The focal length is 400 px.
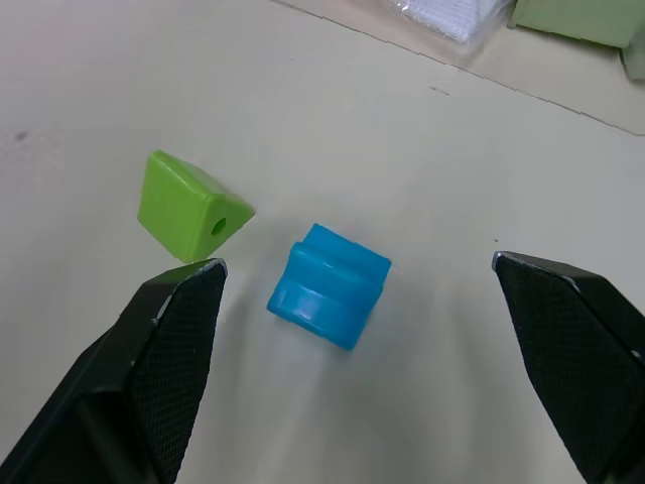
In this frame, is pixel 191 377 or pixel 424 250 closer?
pixel 191 377

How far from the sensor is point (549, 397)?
3.08 inches

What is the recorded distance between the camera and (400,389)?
0.405 feet

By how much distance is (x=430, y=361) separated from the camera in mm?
127

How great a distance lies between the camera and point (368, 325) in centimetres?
13.4

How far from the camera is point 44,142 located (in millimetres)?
163

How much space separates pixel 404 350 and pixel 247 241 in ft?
0.219

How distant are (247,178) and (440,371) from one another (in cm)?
10.0

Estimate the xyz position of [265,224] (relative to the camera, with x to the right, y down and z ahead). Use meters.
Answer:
(-0.022, -0.005, 0.149)

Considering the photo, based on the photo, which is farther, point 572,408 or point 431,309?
point 431,309

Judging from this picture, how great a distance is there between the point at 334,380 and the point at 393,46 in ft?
0.605

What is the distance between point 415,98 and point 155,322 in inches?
6.92

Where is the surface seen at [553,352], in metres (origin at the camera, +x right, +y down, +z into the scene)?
(0.045, 0.022, 0.076)

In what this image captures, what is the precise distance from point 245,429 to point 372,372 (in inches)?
1.66

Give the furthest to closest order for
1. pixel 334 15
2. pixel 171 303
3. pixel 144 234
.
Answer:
pixel 334 15, pixel 144 234, pixel 171 303

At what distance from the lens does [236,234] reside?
0.146 m

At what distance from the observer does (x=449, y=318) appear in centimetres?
13.4

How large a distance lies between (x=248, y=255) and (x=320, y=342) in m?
0.040

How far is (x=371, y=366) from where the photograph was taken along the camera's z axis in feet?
0.416

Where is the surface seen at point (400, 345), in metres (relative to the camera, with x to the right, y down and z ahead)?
(0.025, 0.035, 0.130)

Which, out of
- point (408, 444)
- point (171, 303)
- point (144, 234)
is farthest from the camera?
point (144, 234)

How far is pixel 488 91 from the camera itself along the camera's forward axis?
209mm

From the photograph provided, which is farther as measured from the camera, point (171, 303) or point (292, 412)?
point (292, 412)
